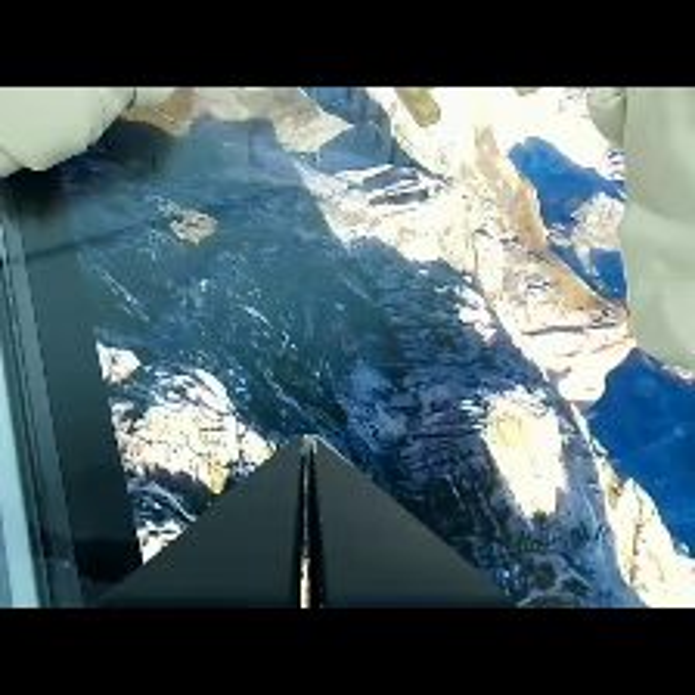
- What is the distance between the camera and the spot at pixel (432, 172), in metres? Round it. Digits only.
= 0.44
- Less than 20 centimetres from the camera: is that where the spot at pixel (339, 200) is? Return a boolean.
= False
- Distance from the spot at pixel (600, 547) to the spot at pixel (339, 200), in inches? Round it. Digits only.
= 9
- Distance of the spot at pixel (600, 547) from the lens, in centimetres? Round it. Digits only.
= 30
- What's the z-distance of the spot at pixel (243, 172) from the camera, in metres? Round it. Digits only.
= 0.43
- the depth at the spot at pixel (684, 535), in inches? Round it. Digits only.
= 12
